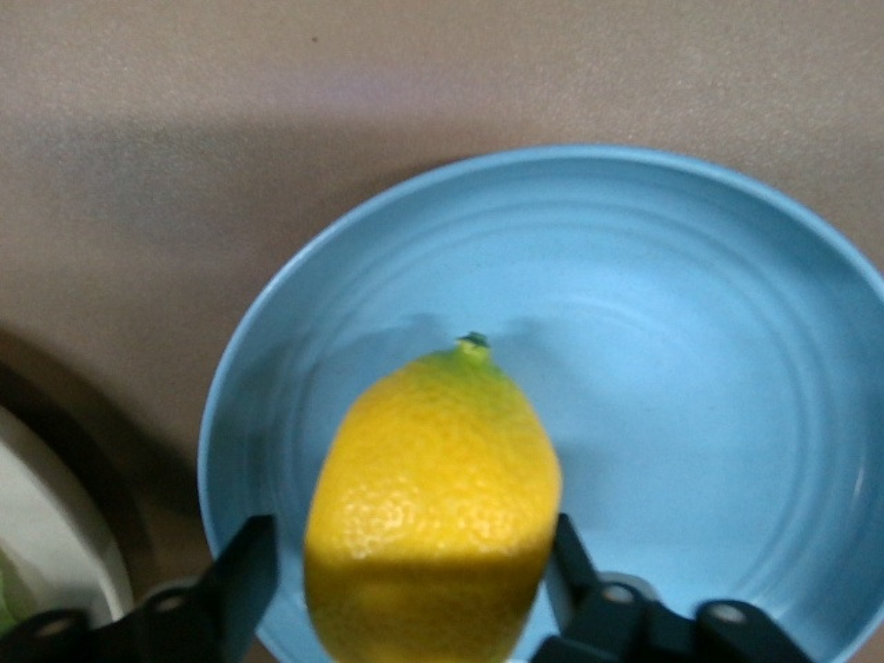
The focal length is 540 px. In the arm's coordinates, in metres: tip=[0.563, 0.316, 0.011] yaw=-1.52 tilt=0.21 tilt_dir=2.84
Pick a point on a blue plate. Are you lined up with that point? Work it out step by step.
Blue plate: pixel (691, 413)
Where the gripper would land: (413, 509)
Offset right in the image ≈ 0.080 m
Offset up in the image ≈ 0.039 m
Image right, in the arm's axes = (cos(yaw), sin(yaw)) = (cos(-1.52), sin(-1.52)) = (0.051, -0.999)
Image up, in the arm's axes = (-sin(yaw), cos(yaw)) = (0.999, 0.051)
Move = offset right × image right + offset up × image up = 0.080 × (0.051, -0.999) + 0.039 × (0.999, 0.051) = (0.043, -0.078) m
Target = tip + move = (0.563, 0.316) + (0.043, -0.078) = (0.606, 0.238) m
Distance to move = √(0.043² + (-0.078)²) = 0.089 m
Lined up (within 0.02 m)? 0.089 ≥ 0.02, so no
